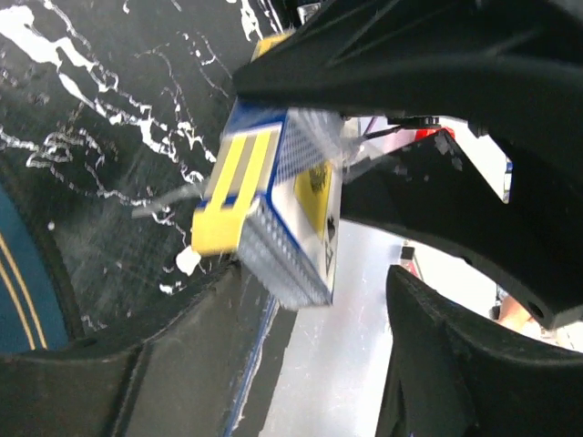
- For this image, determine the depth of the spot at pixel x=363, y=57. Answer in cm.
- 11.4 centimeters.
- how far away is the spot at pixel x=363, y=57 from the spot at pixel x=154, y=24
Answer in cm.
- 18.0 centimeters.
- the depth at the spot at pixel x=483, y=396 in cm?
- 5.9 centimeters.
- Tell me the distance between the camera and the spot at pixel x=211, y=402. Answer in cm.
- 10.9 centimeters.
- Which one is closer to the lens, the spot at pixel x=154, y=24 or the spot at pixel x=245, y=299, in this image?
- The spot at pixel x=154, y=24.
